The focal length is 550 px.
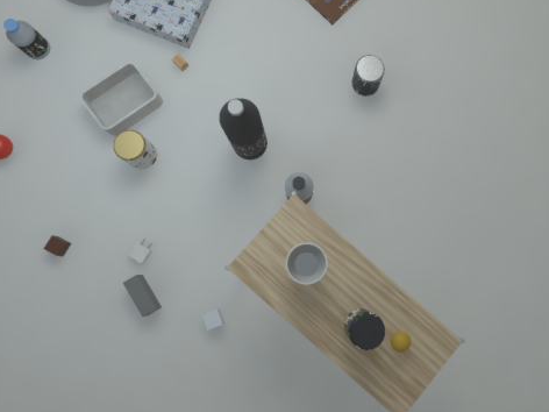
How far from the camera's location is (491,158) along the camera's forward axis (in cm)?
140.3

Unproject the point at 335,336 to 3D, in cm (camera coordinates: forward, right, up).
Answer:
(107.6, 12.1, -25.6)

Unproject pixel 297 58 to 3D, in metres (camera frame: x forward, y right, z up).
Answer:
(1.466, 0.062, 0.392)

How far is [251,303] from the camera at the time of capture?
4.565 feet

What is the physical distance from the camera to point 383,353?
1067 mm

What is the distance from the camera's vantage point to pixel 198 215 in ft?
4.68

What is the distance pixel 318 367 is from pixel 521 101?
0.88 metres

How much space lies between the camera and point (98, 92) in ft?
4.78

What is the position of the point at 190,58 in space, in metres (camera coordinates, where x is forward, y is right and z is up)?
(1.481, -0.216, 0.385)

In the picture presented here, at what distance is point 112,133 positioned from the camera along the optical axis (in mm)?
1439

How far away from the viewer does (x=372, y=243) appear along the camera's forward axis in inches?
54.83

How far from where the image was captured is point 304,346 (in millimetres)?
1371

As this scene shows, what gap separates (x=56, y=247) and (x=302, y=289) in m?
0.65

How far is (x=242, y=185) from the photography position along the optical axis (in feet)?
4.69
